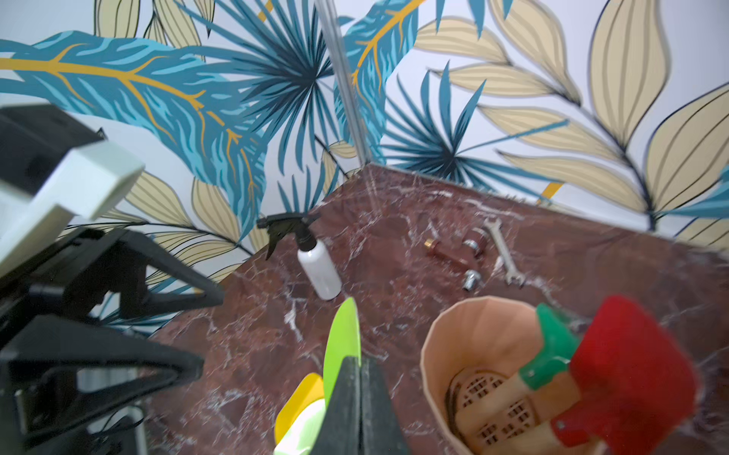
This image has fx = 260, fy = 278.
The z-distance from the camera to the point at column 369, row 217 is 0.616 metres.
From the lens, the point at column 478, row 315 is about 0.283 metres away.
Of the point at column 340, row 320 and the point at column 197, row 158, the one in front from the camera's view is the point at column 340, row 320.
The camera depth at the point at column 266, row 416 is 0.359 metres.
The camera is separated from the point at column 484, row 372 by 0.316 metres.
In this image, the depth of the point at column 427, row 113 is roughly 0.604 metres.
